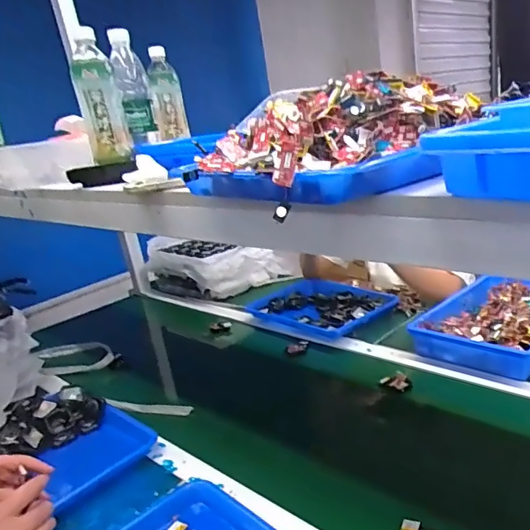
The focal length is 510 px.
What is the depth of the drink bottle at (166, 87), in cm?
102.3
